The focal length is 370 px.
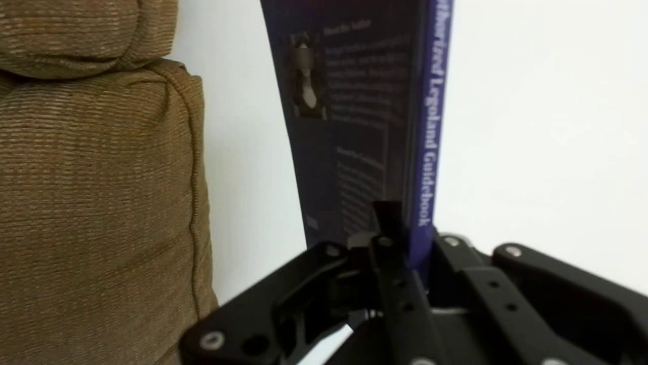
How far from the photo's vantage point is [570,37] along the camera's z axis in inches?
18.32

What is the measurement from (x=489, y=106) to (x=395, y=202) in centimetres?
41.7

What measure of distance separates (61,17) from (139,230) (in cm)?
17.7

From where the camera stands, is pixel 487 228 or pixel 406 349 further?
pixel 487 228

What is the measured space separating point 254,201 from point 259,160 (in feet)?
0.211

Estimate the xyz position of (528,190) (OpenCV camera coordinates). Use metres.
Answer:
(0.295, 0.010, 0.541)

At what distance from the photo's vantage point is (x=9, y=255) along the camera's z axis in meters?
0.264

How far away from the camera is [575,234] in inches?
22.38

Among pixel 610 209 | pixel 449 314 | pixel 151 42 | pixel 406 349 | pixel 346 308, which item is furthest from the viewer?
pixel 610 209

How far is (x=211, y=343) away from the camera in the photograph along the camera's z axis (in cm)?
8.1

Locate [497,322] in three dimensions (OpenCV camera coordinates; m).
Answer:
(0.038, 0.030, 0.082)

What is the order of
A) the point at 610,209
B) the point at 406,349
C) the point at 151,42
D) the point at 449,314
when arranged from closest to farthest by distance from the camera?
the point at 406,349, the point at 449,314, the point at 151,42, the point at 610,209

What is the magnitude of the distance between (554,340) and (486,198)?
51.0 cm

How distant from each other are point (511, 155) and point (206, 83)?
42.6 cm

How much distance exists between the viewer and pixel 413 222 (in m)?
0.125

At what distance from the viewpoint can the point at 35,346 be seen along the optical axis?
29.8 cm

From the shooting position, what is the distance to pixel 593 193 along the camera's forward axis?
0.541 meters

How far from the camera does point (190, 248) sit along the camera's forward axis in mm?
416

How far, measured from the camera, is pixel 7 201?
0.258 meters

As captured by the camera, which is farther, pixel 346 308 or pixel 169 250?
pixel 169 250

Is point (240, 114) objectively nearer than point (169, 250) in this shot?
No

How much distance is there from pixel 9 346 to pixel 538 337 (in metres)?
0.367

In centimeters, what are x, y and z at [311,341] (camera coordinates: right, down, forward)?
(-0.4, 4.7, 11.1)
